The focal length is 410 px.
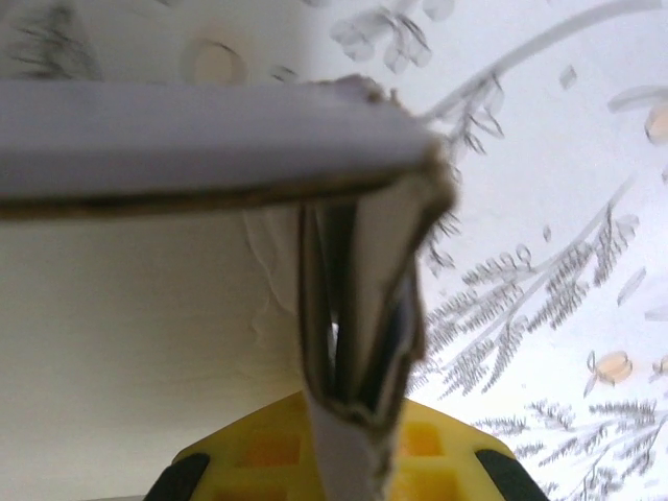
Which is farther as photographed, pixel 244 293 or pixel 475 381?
pixel 475 381

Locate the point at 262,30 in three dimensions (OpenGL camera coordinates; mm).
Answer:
(-12, 36, -67)

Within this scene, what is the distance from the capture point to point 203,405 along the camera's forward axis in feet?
0.370

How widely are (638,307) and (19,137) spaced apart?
142 millimetres

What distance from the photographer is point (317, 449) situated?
6.5cm

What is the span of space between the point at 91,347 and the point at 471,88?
0.337 feet

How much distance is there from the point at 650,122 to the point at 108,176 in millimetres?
102

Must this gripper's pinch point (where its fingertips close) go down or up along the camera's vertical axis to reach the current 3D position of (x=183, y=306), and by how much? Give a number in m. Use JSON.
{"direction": "up", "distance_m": 0.022}

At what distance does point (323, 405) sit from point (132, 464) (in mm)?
82

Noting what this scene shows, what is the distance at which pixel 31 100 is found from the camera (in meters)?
0.065

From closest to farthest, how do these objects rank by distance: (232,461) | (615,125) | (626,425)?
1. (232,461)
2. (615,125)
3. (626,425)

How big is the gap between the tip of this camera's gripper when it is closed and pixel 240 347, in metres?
0.029

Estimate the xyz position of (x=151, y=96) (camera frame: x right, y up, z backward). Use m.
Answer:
(-0.031, 0.026, -0.068)

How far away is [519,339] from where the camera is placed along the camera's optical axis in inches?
4.36

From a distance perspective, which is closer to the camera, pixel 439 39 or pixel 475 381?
pixel 439 39

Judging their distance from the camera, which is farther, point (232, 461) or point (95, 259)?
point (95, 259)

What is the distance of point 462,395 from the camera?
12.0cm

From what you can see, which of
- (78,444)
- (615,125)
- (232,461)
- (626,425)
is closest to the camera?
(232,461)

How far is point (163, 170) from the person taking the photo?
6.2 cm

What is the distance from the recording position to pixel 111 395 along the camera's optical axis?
0.107 meters

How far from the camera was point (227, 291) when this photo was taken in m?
0.093

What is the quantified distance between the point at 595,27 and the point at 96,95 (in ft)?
0.286

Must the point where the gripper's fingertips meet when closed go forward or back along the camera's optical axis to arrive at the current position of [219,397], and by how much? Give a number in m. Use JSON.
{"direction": "forward", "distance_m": 0.018}

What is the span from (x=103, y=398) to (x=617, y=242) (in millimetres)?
136

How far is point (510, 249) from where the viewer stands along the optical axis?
95mm

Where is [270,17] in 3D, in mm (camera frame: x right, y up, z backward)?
(-11, 38, -66)

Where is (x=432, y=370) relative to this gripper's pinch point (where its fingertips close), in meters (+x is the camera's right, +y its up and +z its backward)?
(0.025, 0.002, -0.020)
